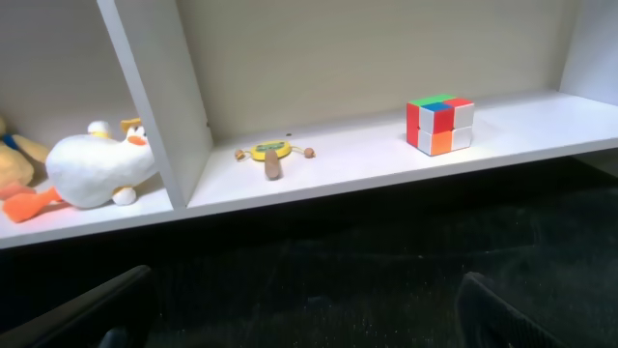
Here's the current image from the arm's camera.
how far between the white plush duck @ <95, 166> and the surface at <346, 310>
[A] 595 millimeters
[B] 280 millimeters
[B] 280 millimeters
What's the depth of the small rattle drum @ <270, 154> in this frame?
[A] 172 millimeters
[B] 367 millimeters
[B] 367 millimeters
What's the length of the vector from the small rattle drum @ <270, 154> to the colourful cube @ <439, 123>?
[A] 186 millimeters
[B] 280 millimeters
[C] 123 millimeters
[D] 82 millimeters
[A] 186 millimeters
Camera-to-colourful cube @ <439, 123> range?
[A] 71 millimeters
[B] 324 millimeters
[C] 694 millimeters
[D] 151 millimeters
[B] 324 millimeters
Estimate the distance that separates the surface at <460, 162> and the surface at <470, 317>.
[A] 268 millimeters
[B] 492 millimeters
[A] 268 millimeters
